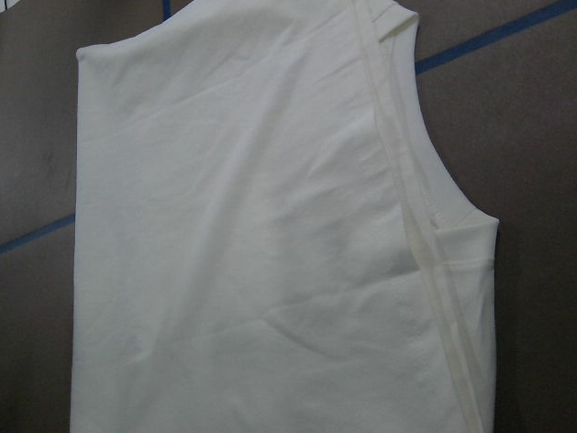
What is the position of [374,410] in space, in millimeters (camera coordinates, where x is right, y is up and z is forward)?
(49, -111, 243)

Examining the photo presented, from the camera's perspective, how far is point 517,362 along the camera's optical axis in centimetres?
22.3

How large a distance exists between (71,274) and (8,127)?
0.262 metres

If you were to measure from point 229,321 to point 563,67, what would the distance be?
0.890ft

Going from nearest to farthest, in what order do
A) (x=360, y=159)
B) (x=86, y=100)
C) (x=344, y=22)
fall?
1. (x=360, y=159)
2. (x=344, y=22)
3. (x=86, y=100)

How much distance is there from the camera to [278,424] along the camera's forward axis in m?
0.265

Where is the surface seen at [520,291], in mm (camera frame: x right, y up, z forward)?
(127, -41, 232)

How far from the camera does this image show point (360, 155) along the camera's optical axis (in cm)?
29.4

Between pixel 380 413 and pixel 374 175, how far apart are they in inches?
5.77

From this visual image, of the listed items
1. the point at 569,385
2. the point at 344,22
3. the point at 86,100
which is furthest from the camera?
the point at 86,100

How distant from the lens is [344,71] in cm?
32.4

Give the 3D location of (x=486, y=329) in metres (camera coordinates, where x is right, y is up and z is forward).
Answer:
(0.108, -0.062, 0.231)

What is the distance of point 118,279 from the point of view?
0.366 metres

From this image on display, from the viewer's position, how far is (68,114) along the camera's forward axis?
1.584 feet

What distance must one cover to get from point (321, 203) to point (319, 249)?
33 millimetres

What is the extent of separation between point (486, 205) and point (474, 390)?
0.343ft

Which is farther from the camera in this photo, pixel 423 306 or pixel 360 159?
pixel 360 159

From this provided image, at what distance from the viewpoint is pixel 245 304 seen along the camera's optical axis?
0.992 ft

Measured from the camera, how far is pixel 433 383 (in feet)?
0.765

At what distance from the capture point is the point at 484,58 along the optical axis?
280mm

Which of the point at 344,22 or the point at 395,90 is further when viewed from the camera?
the point at 344,22

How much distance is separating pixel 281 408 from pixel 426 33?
277 millimetres
